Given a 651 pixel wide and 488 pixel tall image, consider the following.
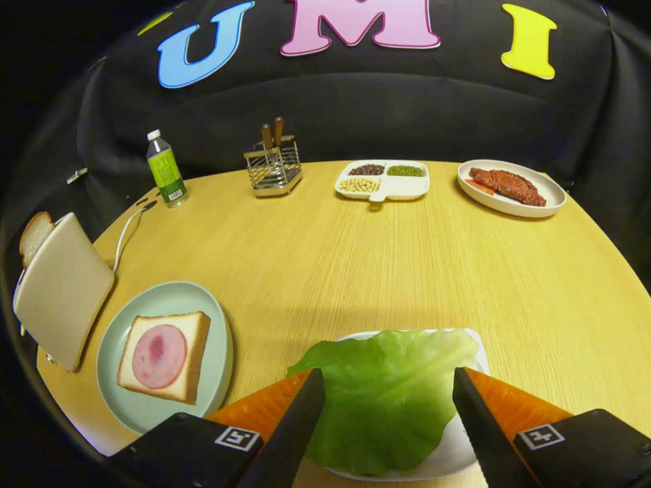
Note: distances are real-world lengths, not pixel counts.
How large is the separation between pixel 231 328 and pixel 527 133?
30.83 inches

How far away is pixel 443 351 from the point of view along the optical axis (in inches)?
6.68

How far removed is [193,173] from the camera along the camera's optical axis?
0.759 m

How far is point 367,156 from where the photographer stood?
25.13 inches

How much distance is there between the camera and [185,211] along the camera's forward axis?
545 millimetres

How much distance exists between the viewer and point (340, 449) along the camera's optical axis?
123 millimetres

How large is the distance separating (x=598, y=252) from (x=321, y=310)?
381mm

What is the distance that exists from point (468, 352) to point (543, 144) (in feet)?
2.335

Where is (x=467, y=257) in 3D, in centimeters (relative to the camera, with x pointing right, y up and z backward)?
(16.1, -1.5, -27.5)

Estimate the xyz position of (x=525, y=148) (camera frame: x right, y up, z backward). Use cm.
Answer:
(50.4, 31.7, -52.3)

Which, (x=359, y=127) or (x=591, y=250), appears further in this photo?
(x=359, y=127)

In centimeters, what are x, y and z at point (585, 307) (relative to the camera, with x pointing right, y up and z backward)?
(26.5, -7.1, -17.1)

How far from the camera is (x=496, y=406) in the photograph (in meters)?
0.074

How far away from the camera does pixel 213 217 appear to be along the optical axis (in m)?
0.486

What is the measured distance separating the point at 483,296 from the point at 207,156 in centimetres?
80.0

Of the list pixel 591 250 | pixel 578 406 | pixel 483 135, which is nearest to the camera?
pixel 578 406

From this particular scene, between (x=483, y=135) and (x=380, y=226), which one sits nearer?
(x=380, y=226)

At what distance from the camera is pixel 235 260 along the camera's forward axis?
35.3 cm

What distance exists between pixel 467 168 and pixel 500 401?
18.48 inches

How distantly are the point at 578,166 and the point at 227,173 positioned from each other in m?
1.032

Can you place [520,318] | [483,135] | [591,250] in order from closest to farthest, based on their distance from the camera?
[520,318] → [591,250] → [483,135]

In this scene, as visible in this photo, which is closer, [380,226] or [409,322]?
[409,322]

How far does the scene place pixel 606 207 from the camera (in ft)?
1.472
